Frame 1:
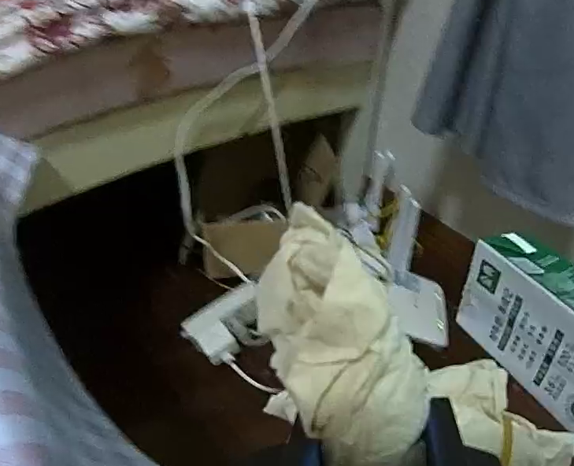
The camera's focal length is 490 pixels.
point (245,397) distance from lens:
0.675 m
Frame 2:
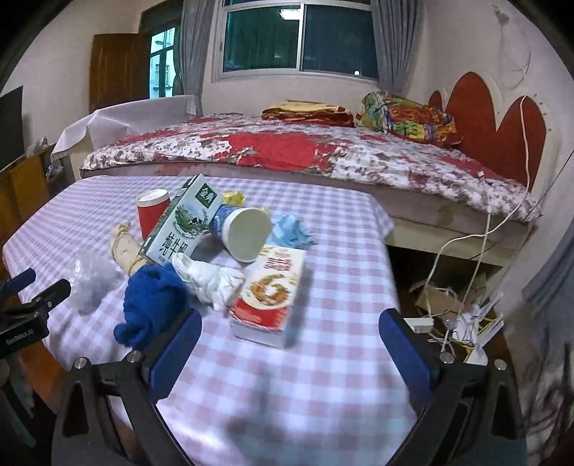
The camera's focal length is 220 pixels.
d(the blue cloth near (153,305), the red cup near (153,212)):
0.155 m
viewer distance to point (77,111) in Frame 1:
0.562 m
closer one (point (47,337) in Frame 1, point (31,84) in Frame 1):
Point (47,337) in Frame 1
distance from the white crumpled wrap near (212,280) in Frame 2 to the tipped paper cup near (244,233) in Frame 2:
0.076 m
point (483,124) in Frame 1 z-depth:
0.586 m
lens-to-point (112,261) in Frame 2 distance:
0.274 m
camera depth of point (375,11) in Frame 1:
0.782 m
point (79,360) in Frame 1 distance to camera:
0.716 m
